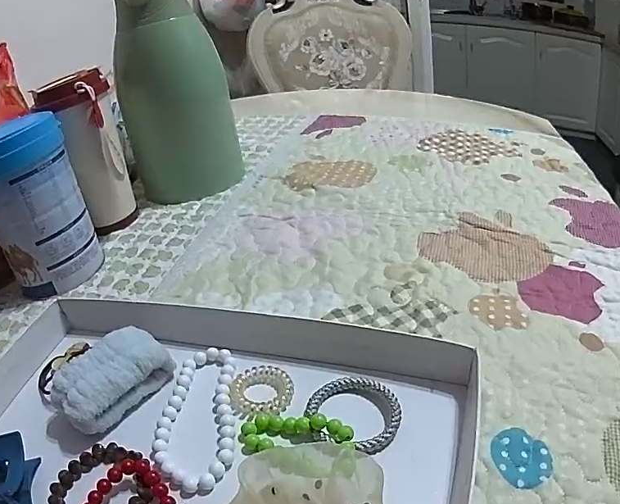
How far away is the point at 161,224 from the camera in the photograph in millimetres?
561

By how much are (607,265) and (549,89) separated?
3.161m

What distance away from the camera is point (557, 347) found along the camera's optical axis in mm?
342

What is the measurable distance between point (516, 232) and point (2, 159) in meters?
0.486

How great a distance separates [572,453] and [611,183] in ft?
8.958

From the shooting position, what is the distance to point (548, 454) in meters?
0.264

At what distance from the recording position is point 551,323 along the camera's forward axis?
366mm

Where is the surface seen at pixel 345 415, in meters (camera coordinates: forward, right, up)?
(0.300, 0.023, -0.100)

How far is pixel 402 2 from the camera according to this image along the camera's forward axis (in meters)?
1.589

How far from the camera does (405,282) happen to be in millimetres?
419

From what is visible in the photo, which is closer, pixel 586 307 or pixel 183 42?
pixel 586 307

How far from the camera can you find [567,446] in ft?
0.876

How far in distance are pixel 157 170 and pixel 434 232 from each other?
0.327 metres

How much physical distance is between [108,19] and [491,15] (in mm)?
3018

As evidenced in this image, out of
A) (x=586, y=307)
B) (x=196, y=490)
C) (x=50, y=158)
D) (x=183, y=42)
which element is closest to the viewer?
(x=196, y=490)

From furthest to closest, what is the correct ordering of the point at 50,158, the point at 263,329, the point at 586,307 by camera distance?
the point at 50,158 → the point at 586,307 → the point at 263,329

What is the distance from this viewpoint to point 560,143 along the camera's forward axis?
0.709 metres

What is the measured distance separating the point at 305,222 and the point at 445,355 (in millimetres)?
251

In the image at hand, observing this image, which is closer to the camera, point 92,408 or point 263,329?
point 92,408

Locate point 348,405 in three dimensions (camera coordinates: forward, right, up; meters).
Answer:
(0.307, 0.025, -0.095)

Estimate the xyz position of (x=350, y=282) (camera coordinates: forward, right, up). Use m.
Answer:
(0.425, 0.034, -0.025)

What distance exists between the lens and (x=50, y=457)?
0.287m
